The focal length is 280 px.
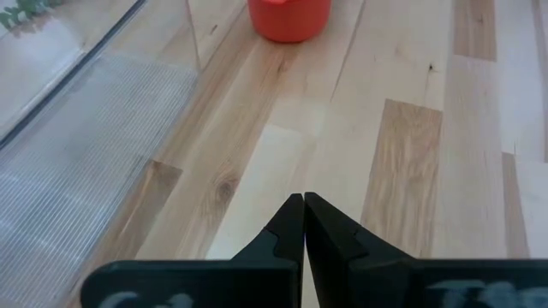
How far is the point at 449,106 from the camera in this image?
225 mm

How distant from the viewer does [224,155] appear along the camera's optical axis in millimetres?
208

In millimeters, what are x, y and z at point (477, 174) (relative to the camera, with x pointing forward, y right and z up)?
(194, 142, -12)

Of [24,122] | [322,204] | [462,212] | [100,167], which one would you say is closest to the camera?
[322,204]

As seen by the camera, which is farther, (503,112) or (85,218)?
(503,112)

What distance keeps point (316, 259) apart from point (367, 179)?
0.12m

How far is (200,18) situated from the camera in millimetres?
292

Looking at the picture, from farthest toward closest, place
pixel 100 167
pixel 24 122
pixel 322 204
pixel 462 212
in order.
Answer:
pixel 24 122 > pixel 100 167 > pixel 462 212 > pixel 322 204

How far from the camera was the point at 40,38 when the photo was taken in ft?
0.93

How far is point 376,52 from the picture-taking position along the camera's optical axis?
0.26 m

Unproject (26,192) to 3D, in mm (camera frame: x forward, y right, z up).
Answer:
(197, -180, -26)

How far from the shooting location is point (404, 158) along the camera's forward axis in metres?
0.20

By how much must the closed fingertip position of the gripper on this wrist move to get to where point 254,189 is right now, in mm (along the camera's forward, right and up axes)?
(84, -25, -3)

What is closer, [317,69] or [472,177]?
[472,177]

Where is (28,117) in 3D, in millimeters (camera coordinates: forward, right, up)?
(232, -210, 33)

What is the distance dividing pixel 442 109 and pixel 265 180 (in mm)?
154

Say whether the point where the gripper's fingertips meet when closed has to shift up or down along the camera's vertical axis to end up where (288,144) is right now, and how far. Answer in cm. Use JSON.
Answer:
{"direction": "up", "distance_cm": 2.9}

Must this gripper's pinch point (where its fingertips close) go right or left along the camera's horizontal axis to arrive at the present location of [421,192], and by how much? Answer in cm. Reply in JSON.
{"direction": "right", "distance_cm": 8.9}

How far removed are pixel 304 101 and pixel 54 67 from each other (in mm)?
240

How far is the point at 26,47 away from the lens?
0.28 metres

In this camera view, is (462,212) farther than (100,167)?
No

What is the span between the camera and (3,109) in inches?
9.32

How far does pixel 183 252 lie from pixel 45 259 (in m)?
0.09

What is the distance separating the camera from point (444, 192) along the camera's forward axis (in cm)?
18.8

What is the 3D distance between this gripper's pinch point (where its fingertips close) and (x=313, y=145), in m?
0.11

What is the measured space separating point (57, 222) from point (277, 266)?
214 mm

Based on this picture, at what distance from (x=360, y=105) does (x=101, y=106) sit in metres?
0.22
